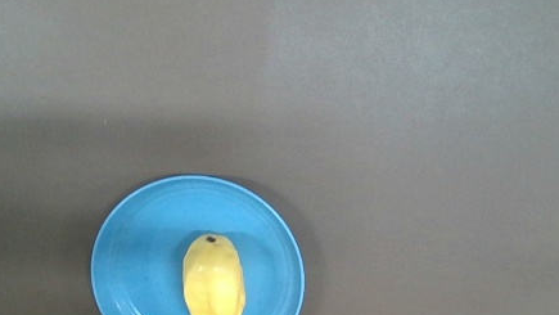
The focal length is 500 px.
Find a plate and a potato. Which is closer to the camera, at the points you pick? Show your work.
Plate: at (139, 295), depth ~ 47.9 cm
Potato: at (212, 286), depth ~ 40.8 cm
Compare the depths: 40.8 < 47.9
Answer: potato
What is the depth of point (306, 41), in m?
0.416
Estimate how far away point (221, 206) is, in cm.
45.0
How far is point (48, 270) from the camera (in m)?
0.483
